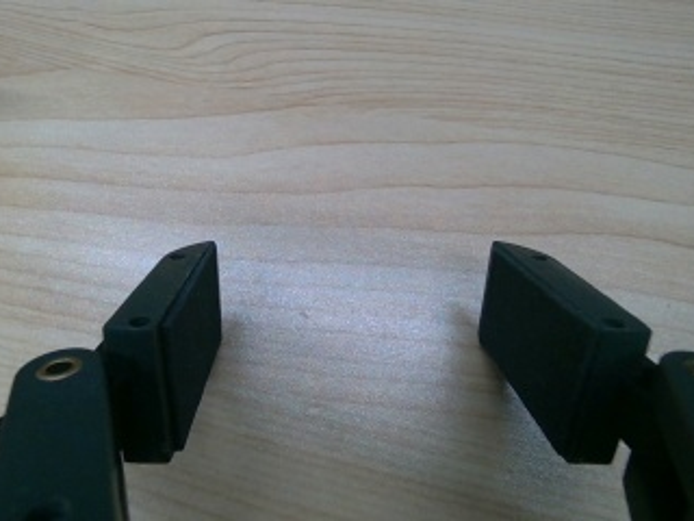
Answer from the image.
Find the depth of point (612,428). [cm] 7.1 cm.
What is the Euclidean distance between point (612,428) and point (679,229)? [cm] 8.4 cm.
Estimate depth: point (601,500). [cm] 9.7 cm.
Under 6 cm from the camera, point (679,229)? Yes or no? No.
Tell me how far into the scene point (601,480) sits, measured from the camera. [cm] 9.9 cm.
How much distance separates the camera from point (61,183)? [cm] 12.4 cm.
